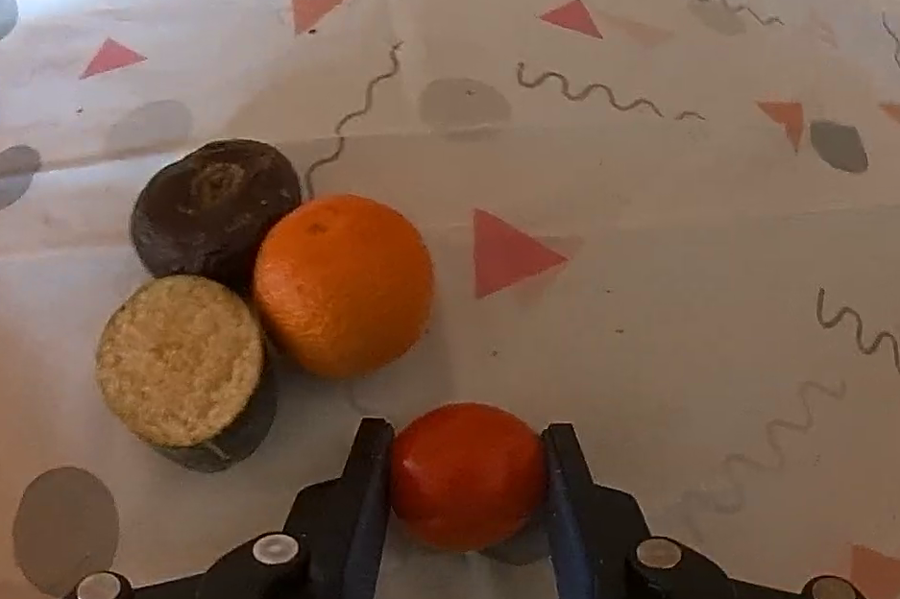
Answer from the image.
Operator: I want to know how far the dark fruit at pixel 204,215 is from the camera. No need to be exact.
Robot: About 13 cm
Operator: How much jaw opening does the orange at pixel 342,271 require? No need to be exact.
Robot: About 4 cm
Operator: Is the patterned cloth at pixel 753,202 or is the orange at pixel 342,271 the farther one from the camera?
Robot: The patterned cloth
